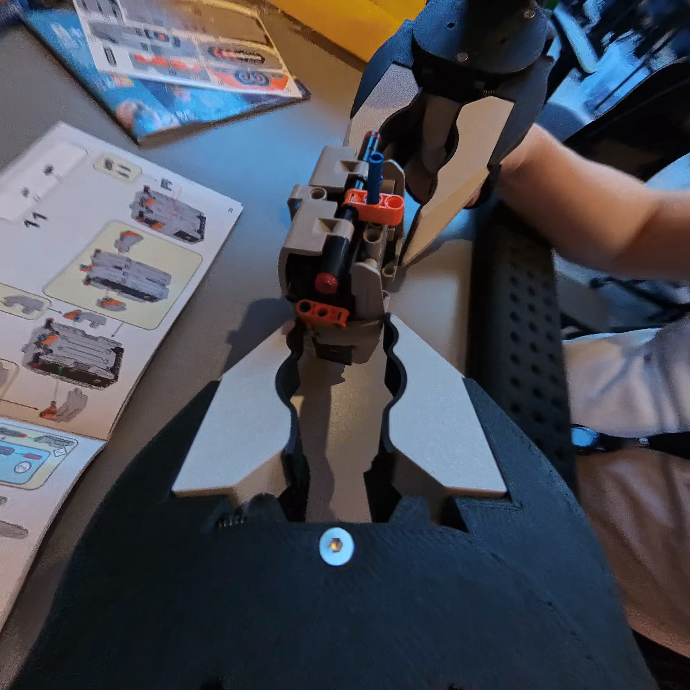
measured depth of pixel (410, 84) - 16 centimetres.
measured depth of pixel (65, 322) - 16 centimetres.
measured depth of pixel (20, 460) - 13 centimetres.
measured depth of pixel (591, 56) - 82 centimetres.
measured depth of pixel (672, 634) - 27 centimetres.
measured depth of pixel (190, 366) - 18 centimetres.
